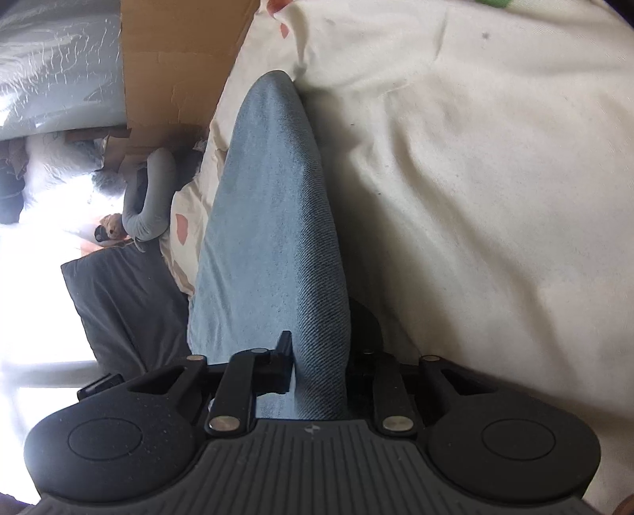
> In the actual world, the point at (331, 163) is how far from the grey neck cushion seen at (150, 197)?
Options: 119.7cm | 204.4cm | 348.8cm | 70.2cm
70.2cm
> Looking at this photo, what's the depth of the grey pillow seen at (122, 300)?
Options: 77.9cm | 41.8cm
77.9cm
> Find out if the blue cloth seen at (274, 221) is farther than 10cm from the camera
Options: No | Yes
Yes
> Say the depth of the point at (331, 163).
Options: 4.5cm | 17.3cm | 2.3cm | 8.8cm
17.3cm
